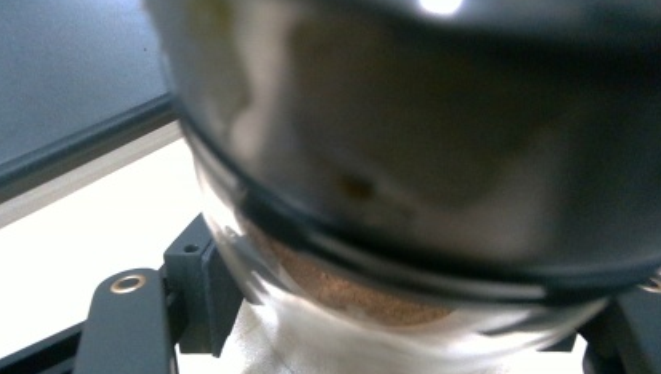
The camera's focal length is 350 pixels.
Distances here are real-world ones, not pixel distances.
Prompt: How far is it from point (x=29, y=259) over to point (x=84, y=224)?
Response: approximately 1.9 cm

Prompt: How far is it from point (x=140, y=214) over to point (x=114, y=216)?
Response: approximately 1.0 cm

Prompt: How far is it from point (x=0, y=274) over to point (x=31, y=206)?
Response: approximately 2.6 cm

Prompt: Please report the distance between the lens and point (x=29, y=259).
Response: approximately 12.1 cm

Prompt: please estimate depth for point (x=114, y=216)
Response: approximately 13.3 cm

Prompt: In this photo, does point (x=0, y=274) lie less than 20 cm from the point the shot was taken from?
Response: yes

Prompt: Give the depth of point (x=31, y=206) relative to the camera.
Response: approximately 13.1 cm

